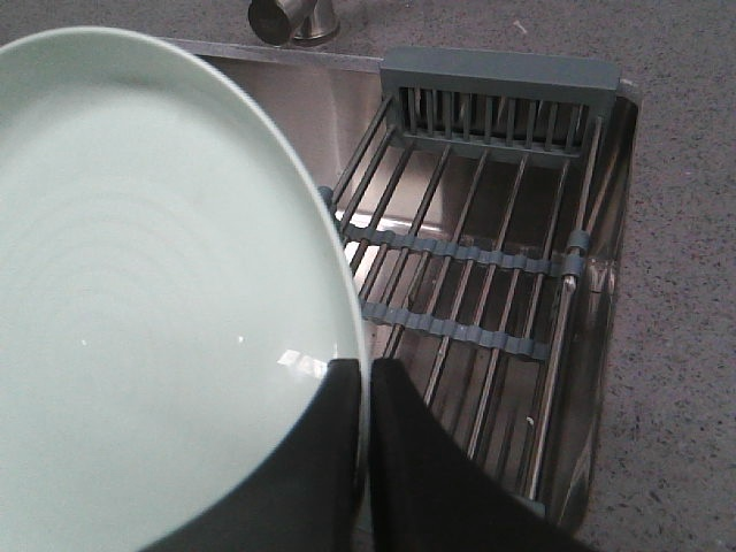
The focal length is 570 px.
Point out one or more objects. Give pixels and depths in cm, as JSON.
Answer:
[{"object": "plate", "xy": [151, 299], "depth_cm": 16.9}]

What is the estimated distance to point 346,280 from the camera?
14.8cm

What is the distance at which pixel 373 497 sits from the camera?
0.334 ft

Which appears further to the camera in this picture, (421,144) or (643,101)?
(421,144)

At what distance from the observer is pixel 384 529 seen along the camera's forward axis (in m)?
0.080

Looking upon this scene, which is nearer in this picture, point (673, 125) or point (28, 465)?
point (28, 465)

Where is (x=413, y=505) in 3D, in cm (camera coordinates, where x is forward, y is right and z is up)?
(6.7, 0.5, -2.9)

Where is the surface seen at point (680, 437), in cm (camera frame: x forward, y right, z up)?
(25.5, 13.9, -8.1)

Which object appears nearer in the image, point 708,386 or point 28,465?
point 28,465

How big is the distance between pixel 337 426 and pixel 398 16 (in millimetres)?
554

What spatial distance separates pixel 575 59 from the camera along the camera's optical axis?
1.532 ft

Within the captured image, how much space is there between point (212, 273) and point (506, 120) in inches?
14.41

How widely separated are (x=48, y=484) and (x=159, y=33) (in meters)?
0.549

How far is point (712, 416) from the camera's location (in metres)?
0.260

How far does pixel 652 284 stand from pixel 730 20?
0.323 meters

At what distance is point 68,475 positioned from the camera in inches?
6.39

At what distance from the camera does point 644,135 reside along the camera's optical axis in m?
0.402

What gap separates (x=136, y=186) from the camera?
179mm
